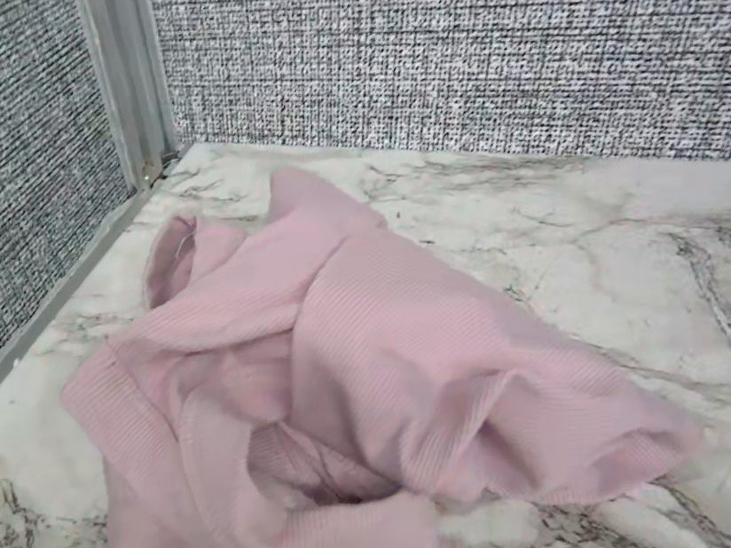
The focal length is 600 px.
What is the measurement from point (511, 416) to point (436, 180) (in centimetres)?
24.0

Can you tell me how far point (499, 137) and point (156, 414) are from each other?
0.360 meters

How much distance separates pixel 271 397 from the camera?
0.229m

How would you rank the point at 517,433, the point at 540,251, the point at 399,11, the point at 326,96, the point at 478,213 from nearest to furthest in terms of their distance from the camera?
the point at 517,433 < the point at 540,251 < the point at 478,213 < the point at 399,11 < the point at 326,96

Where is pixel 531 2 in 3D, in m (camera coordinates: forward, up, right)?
(0.442, 0.165, 0.103)

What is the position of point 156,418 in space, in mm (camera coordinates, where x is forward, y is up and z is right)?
(197, -48, -74)

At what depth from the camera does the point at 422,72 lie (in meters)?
0.473

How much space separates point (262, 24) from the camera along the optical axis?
47.0cm

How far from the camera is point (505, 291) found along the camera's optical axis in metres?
0.337

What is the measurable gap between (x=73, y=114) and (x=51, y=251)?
101mm

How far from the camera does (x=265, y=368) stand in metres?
0.223

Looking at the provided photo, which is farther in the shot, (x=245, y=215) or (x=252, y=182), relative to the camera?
(x=252, y=182)

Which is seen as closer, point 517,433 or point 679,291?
point 517,433

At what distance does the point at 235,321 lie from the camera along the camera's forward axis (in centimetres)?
21.3

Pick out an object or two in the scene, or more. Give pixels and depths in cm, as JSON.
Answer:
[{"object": "cloth", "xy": [326, 418], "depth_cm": 21.6}]

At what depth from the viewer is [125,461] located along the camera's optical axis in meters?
0.192

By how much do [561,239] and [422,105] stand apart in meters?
0.165

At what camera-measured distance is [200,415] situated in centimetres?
19.2
